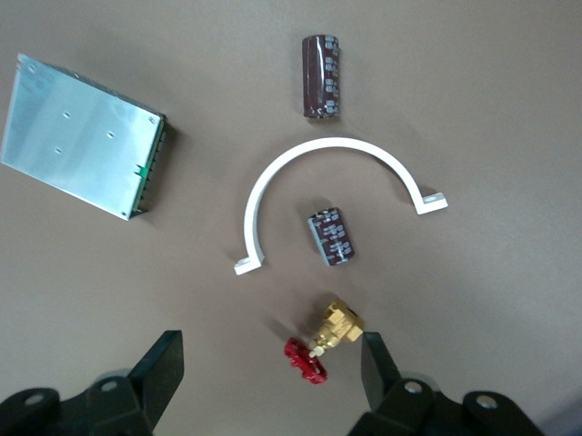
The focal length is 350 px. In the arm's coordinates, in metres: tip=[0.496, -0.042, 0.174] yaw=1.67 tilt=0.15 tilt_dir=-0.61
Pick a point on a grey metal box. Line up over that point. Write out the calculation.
Grey metal box: at (82, 136)
Spot straight below the gripper: (301, 248)
Gap right in the picture ≈ -0.185 m
Gap up in the picture ≈ 0.110 m
Picture right, in the arm's axes = (cos(yaw), sin(yaw)) = (cos(1.67), sin(1.67)) = (-0.099, 0.995)
Picture up, in the arm's axes = (-sin(yaw), cos(yaw)) = (-0.995, -0.099)
Move = gap right × picture right + gap up × picture up = -0.185 × (-0.099, 0.995) + 0.110 × (-0.995, -0.099) = (-0.091, -0.195) m
Goal = tip + move = (0.496, -0.042) + (-0.091, -0.195) = (0.405, -0.237) m
Length of the move = √((-0.091)² + (-0.195)²) = 0.215 m
Lined up before moving (within 0.02 m)? 0.215 ≥ 0.02, so no
